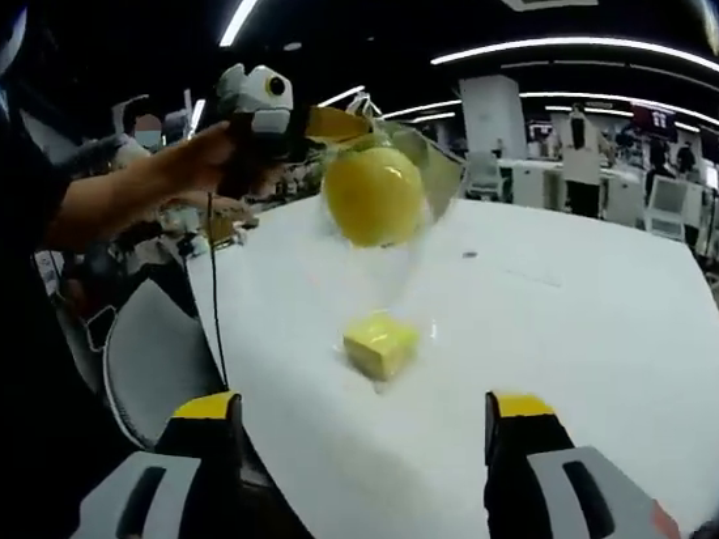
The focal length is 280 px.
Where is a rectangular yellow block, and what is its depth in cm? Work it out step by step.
Position in the image: (381, 344)
Edge pixels: (356, 366), (401, 321)
Size in the image = sqrt((401 - 356)^2 + (366 - 321)^2) = 64 px
True size ≈ 8.7 cm
Distance = focal length * true size / size in the image = 280 * 8.7 / 64 = 38.1 cm
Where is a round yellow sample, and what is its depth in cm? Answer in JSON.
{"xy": [373, 187], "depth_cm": 18.1}
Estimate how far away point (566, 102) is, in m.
3.68
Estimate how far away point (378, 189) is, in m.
0.18
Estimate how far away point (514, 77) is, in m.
3.98
